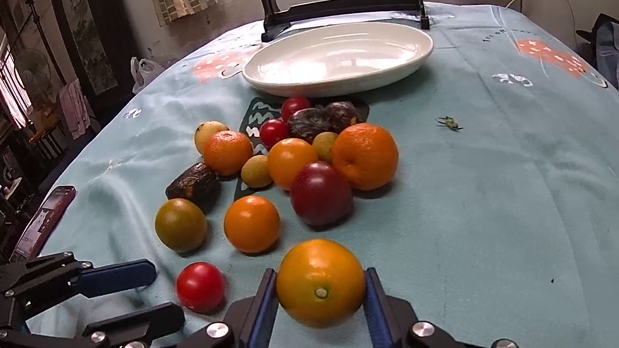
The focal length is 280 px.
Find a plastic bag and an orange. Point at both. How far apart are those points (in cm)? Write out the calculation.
Plastic bag: at (143, 69), depth ≈ 102.4 cm
Orange: at (320, 281), depth ≈ 9.5 cm
Difference across the image ≈ 105.9 cm
Depth difference = 102.4 - 9.5 = 92.9 cm
Total distance = √(difference across the image² + depth difference²) = √(105.9² + 92.9²) = 140.9 cm
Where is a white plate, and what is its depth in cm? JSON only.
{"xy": [353, 56], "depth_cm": 36.3}
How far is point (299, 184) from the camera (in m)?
0.169
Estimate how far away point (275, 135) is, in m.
0.239
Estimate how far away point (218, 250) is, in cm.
18.6
